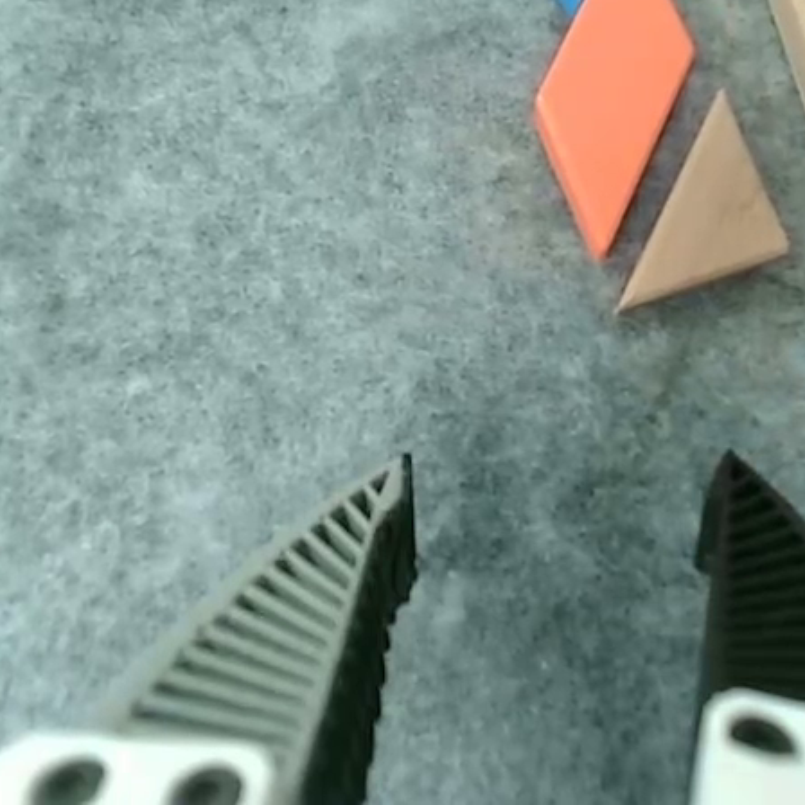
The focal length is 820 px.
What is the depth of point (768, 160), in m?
0.16
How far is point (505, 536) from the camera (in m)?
0.13
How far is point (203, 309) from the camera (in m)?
0.14
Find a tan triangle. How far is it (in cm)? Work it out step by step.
Pixel: (707, 220)
Edge pixels: (670, 199), (785, 254)
Apparent size = √((785 − 670)² + (254 − 199)²) = 127 px
Actual size ≈ 2.2 cm
Depth = focal length × actual size ÷ apparent size = 820 × 2.2 ÷ 127 = 14.2 cm
